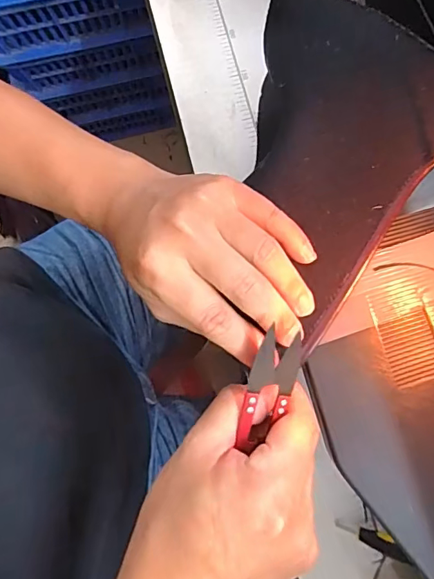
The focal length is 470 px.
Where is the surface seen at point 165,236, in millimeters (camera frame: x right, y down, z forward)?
(-24, -28, 225)

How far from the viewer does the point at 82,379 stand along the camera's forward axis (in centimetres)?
38.5

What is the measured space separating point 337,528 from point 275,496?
0.244 metres

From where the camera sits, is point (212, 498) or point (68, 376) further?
point (68, 376)

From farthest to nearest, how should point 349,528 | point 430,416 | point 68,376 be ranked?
point 349,528 → point 68,376 → point 430,416

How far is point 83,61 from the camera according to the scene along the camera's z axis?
0.800 meters

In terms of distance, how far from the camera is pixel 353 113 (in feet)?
0.794

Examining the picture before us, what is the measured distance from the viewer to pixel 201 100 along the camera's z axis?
445 mm

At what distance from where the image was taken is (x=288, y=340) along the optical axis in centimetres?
24.2

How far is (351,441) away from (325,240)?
101mm

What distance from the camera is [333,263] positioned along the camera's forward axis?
251 millimetres

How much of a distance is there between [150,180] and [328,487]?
29.8cm

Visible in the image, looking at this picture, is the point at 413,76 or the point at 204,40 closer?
the point at 413,76

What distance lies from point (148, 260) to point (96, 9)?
64.0 cm

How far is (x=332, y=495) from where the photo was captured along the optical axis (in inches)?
16.58

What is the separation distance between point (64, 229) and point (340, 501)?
1.215ft

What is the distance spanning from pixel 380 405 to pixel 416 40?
192mm

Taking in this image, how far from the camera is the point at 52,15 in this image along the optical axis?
66.5 centimetres

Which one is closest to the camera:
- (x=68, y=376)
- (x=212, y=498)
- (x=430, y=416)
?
(x=212, y=498)

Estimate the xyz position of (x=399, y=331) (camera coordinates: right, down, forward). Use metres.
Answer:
(0.098, 0.020, 0.253)

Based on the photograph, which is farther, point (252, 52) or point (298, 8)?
point (252, 52)

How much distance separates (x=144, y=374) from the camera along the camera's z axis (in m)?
0.543

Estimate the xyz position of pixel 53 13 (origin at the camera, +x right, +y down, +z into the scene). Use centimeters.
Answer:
(-25.2, -42.4, 66.1)
